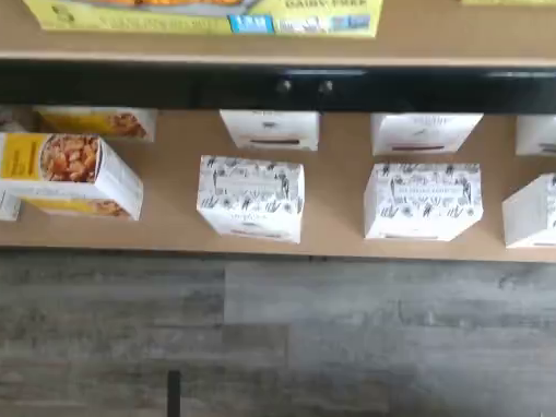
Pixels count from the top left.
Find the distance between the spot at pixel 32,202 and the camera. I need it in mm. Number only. 879
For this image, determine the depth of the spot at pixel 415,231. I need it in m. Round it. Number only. 0.84
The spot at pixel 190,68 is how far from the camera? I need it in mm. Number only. 319
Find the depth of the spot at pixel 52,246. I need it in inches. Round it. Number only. 38
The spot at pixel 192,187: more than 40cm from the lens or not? yes
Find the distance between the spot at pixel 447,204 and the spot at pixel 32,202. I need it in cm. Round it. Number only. 53
